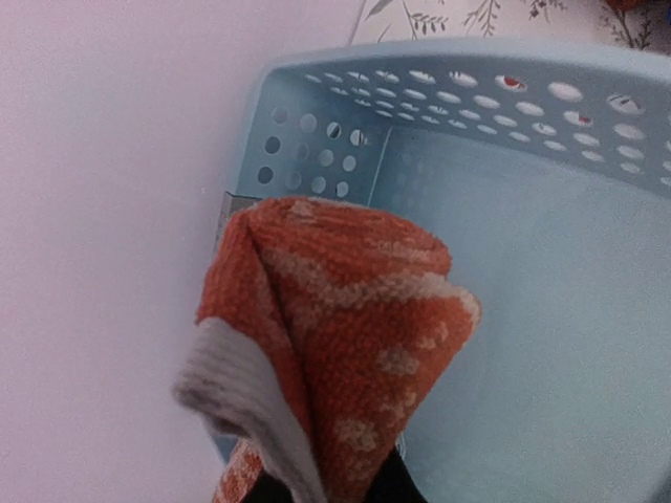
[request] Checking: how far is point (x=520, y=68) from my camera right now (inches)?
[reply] around 2.7 in
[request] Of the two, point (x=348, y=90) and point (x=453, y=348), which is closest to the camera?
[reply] point (x=453, y=348)
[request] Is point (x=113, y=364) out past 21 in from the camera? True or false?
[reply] false
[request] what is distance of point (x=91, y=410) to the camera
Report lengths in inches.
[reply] around 9.0 in
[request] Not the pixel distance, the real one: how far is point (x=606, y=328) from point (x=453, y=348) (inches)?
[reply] around 3.3 in
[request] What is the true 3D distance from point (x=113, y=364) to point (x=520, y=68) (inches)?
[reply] around 11.6 in
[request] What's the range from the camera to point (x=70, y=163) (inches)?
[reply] around 6.5 in
